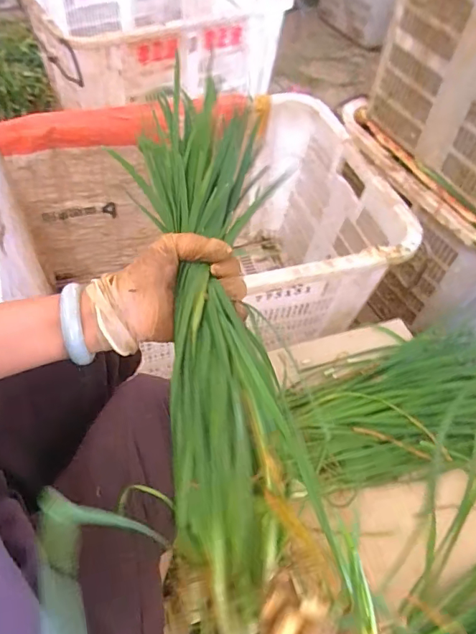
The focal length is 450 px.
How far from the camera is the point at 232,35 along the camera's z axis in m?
1.303

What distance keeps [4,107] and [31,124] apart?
25.83 inches

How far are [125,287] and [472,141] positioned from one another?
2.250ft

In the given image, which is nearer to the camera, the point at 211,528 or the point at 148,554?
the point at 211,528

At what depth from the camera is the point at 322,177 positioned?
994mm

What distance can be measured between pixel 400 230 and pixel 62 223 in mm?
677

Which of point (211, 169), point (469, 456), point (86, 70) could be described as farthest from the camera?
point (86, 70)

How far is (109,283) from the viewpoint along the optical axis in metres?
0.349

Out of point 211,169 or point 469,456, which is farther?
point 469,456

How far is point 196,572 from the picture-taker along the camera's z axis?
1.152 feet

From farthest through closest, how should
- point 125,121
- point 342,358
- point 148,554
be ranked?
point 125,121, point 342,358, point 148,554

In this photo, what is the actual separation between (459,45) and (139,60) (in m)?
0.762

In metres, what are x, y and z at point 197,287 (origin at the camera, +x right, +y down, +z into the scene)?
(-0.033, -0.022, 0.356)

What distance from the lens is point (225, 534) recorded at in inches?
12.60

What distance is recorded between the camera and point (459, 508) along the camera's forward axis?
1.944 ft

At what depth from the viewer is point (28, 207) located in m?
0.915

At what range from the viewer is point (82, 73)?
46.15 inches

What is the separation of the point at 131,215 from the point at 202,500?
2.675ft

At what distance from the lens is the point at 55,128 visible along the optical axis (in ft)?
2.771

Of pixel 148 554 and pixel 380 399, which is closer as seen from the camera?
pixel 148 554

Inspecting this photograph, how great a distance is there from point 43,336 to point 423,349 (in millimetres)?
579

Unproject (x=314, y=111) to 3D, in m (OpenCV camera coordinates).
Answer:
(0.152, -0.417, 0.964)

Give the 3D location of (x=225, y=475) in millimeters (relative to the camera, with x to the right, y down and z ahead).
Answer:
(-10, 117, 326)
